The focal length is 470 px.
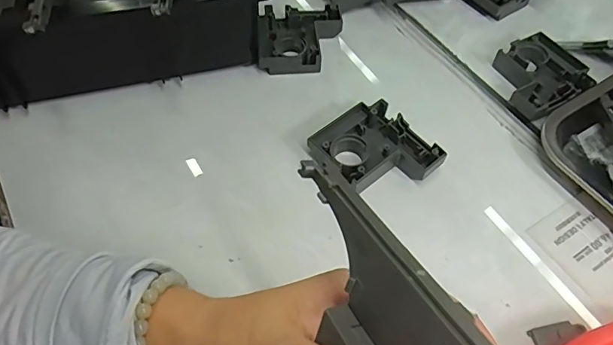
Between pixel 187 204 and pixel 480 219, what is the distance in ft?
0.743

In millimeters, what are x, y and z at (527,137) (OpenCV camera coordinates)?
(193, -31, 406)

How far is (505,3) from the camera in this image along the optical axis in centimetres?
47.8

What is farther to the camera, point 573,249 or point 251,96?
point 251,96

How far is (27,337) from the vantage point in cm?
24.8

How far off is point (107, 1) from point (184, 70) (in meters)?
0.095

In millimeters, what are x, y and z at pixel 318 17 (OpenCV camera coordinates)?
(12, -154, 466)

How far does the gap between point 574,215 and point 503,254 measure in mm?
72

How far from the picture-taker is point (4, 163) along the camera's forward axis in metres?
0.388

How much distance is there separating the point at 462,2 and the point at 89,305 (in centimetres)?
45.7

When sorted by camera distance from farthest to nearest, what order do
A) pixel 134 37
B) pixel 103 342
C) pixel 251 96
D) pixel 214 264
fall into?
pixel 251 96
pixel 134 37
pixel 214 264
pixel 103 342

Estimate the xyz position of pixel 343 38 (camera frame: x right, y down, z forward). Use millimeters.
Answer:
(37, -134, 469)

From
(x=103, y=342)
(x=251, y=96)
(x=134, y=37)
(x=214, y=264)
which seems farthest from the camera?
(x=251, y=96)

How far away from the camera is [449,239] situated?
35.1 centimetres

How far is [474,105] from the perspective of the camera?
42.0cm

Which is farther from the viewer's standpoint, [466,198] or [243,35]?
[243,35]

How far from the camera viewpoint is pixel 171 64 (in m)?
0.421

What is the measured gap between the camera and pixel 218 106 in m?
0.416

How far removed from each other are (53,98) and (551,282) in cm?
42.8

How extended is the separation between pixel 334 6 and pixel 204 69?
0.144m

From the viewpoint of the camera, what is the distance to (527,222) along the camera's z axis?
1.176ft

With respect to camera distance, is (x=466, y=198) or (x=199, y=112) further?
(x=199, y=112)

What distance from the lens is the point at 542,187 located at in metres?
0.375
